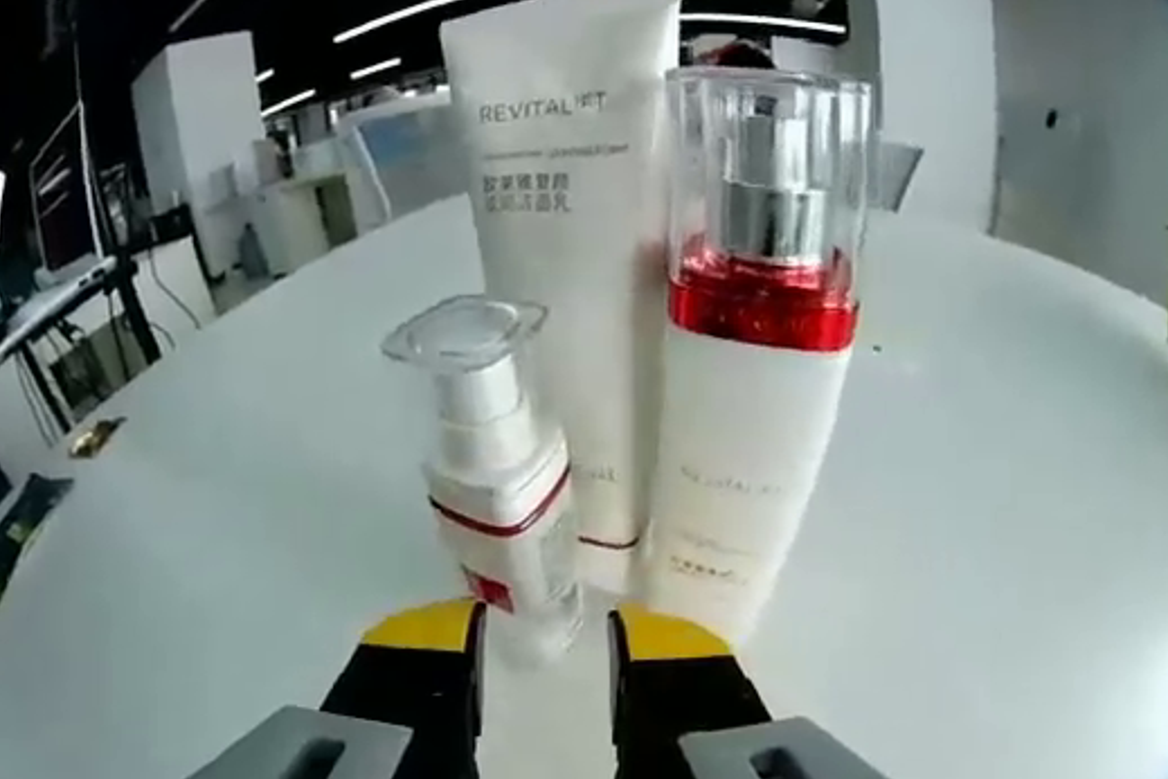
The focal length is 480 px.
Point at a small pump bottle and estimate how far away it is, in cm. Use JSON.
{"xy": [496, 480], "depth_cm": 9.1}
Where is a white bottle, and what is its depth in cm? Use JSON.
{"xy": [752, 365], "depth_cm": 8.0}
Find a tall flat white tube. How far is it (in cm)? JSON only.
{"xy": [559, 253], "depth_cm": 10.1}
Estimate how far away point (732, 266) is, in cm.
8.0
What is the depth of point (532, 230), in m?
0.101
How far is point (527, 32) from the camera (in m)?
0.082
